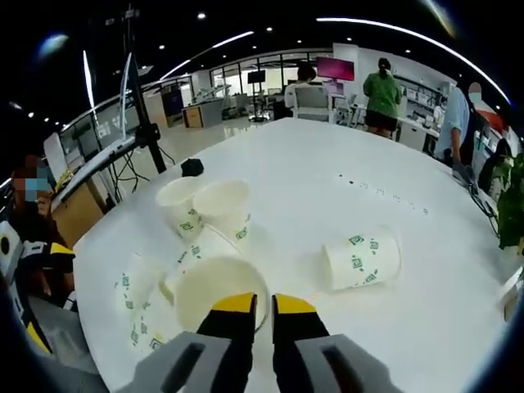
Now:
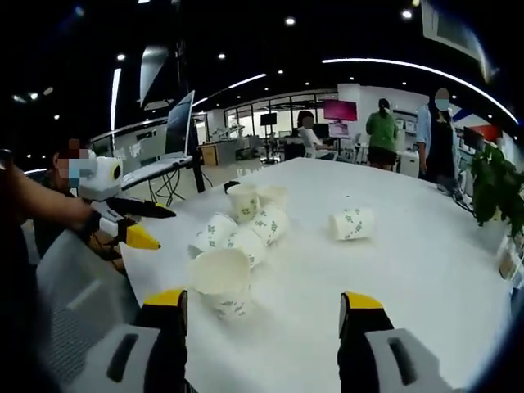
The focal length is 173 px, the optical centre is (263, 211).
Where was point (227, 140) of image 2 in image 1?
[212, 100]
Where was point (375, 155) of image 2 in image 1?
[374, 119]
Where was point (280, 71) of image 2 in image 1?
[269, 28]
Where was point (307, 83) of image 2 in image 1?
[299, 41]
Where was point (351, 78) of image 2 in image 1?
[349, 39]
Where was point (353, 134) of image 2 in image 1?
[349, 94]
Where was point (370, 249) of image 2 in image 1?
[379, 300]
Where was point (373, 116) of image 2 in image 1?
[372, 77]
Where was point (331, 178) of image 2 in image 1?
[326, 149]
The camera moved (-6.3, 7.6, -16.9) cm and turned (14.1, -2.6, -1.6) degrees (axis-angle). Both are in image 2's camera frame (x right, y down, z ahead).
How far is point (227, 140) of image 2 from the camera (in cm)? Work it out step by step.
In image 1: (212, 100)
Lens distortion: too large to triangulate
Estimated depth ≈ 476.2 cm
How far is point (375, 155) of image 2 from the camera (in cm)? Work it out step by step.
In image 1: (374, 119)
Lens distortion: too large to triangulate
Estimated depth ≈ 188.7 cm
